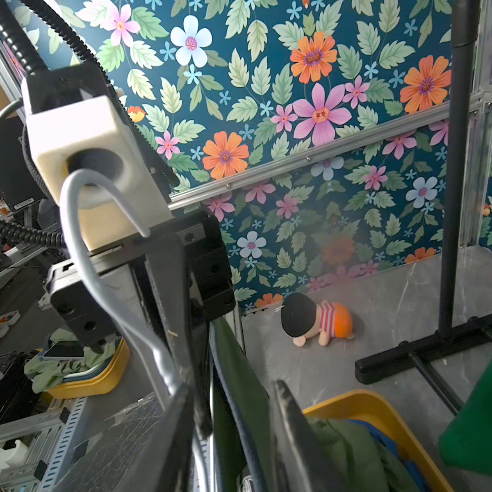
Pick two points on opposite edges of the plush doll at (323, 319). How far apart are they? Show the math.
Real size: about 16.8 cm
Edges: (281, 319), (351, 319)
Size in the image = 351 - 281 = 70 px
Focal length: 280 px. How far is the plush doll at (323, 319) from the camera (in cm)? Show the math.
Distance from the camera = focal length * real size / size in the image = 280 * 16.8 / 70 = 67.2 cm
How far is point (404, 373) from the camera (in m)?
0.59
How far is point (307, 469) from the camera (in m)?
0.06
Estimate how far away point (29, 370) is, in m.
0.76
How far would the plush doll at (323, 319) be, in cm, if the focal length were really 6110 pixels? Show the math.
Distance from the camera = focal length * real size / size in the image = 6110 * 16.8 / 70 = 1466.4 cm
